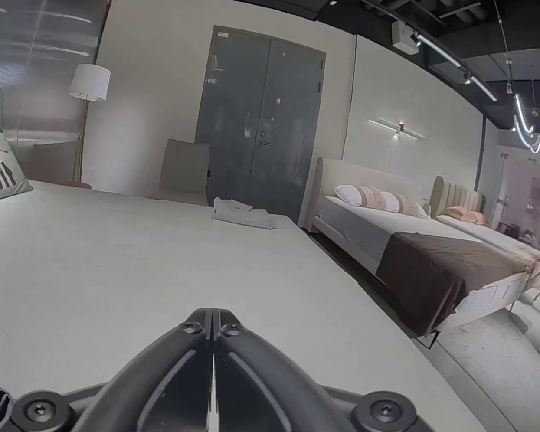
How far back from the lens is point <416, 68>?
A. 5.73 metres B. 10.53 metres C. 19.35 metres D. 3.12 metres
D.

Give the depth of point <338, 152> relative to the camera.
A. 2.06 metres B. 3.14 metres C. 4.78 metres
B.

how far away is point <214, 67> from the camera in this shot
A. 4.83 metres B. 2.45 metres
B.

